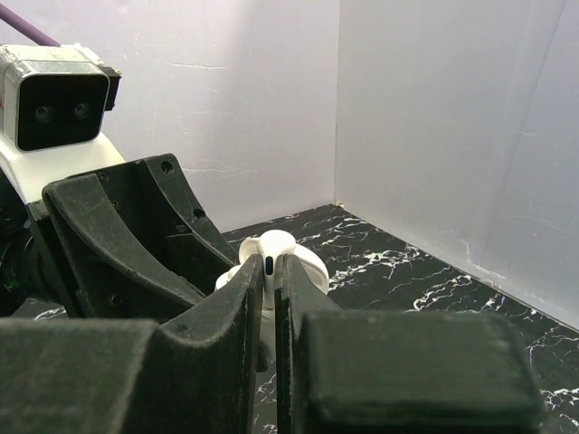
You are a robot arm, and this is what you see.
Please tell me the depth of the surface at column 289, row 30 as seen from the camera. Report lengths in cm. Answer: 70.2 centimetres
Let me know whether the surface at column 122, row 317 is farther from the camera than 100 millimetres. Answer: yes
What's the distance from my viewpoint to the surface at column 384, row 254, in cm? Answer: 65.9 centimetres
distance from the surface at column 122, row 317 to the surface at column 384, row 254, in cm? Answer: 54.9 centimetres
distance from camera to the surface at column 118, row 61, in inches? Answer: 22.5 inches
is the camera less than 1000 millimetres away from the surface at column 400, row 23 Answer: yes
